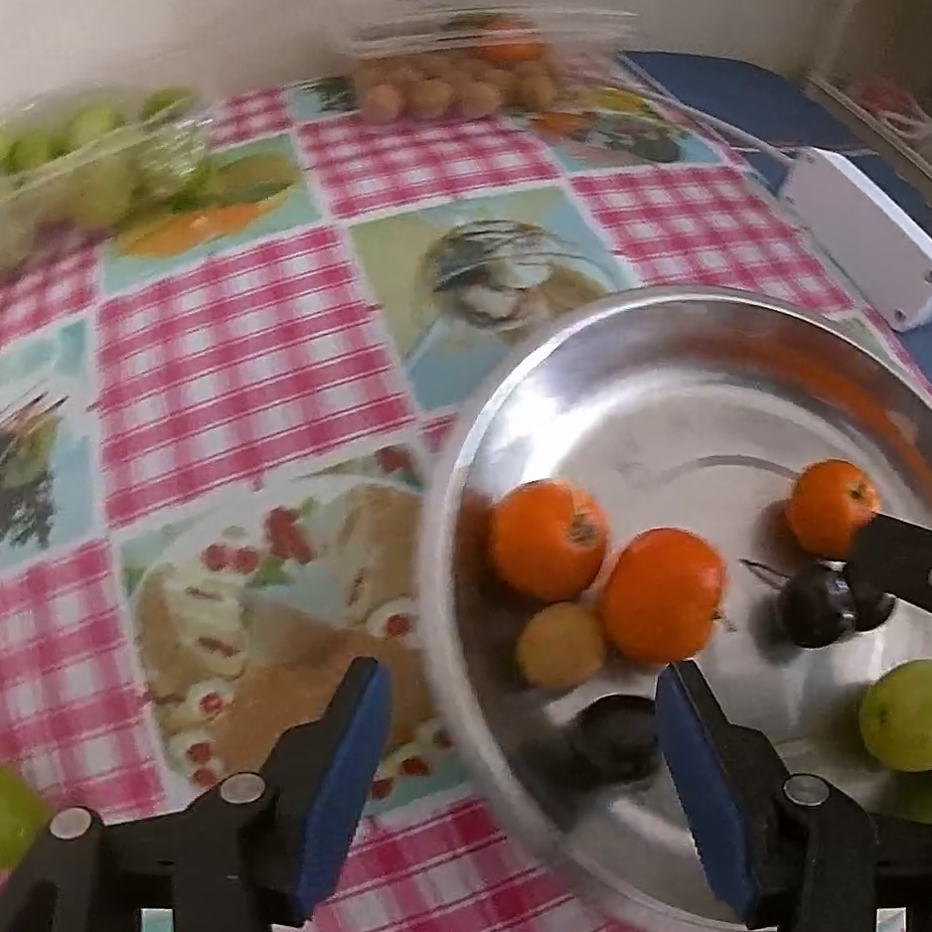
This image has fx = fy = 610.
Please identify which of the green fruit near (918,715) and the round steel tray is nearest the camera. green fruit
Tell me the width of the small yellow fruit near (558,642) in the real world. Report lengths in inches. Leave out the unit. 1.0
